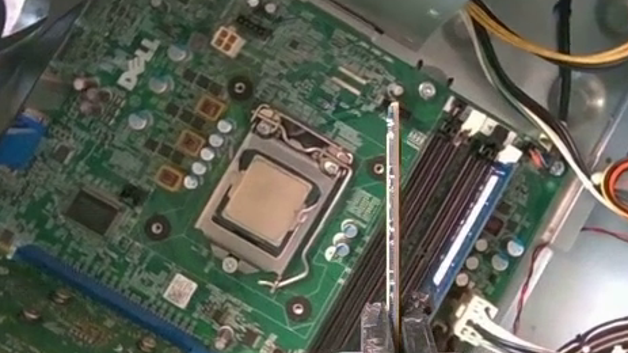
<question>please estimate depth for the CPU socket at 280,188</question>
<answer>246 millimetres.</answer>
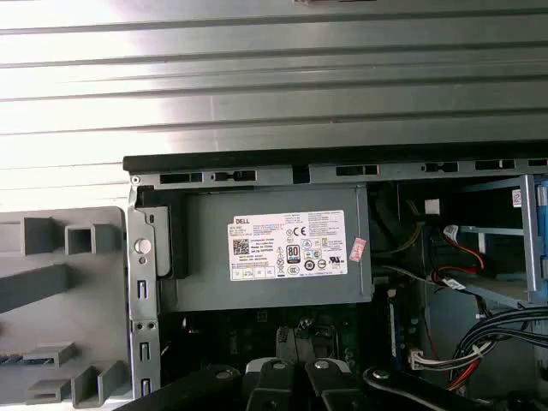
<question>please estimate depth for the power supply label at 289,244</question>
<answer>224 millimetres.</answer>
